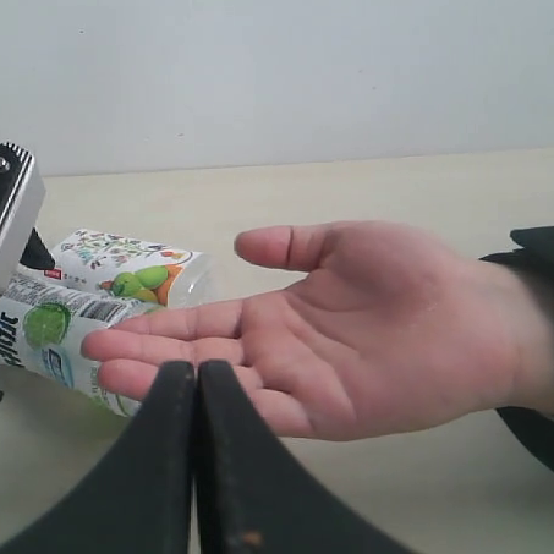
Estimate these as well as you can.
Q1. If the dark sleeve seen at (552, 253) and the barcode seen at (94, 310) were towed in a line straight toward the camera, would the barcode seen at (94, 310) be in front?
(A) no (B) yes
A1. (A)

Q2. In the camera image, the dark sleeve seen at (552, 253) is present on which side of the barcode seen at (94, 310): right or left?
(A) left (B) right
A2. (B)

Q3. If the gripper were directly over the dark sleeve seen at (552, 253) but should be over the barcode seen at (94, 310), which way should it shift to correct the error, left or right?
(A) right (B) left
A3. (B)

